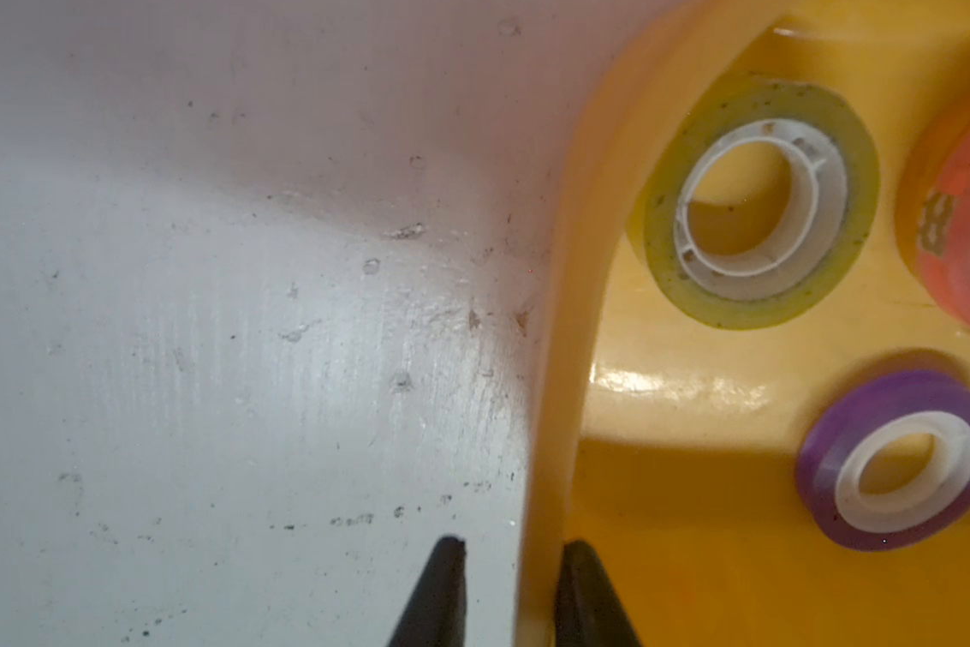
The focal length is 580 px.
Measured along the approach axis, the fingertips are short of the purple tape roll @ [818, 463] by 0.05 m.
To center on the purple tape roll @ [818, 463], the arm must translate right.
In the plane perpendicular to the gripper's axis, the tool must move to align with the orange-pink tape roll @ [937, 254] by 0.10 m to the right and 0.03 m up.
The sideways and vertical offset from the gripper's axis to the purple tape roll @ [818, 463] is 0.09 m to the right and 0.03 m down.
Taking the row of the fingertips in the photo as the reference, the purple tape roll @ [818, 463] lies above it.
